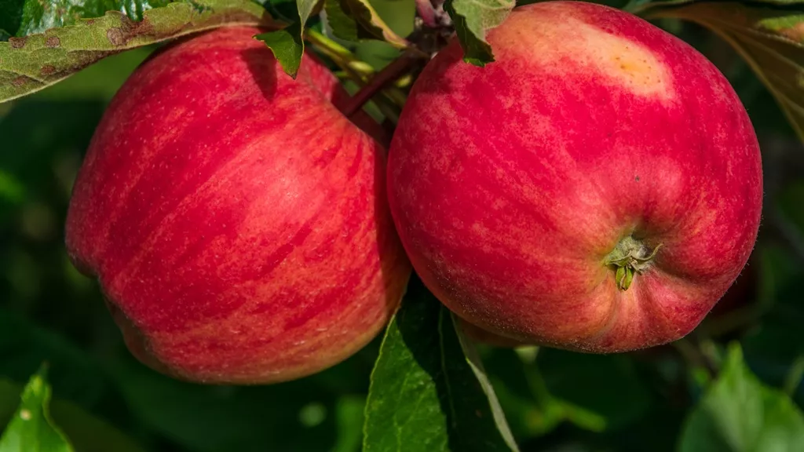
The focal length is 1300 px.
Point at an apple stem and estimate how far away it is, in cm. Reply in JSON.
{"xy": [381, 81], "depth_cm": 26.9}
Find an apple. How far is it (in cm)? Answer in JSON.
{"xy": [237, 216], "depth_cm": 24.6}
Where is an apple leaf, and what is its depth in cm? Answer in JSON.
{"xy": [431, 387], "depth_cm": 28.0}
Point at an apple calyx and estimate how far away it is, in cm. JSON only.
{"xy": [630, 260], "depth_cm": 24.1}
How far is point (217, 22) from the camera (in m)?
0.263
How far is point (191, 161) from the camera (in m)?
0.249
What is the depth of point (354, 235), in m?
0.254
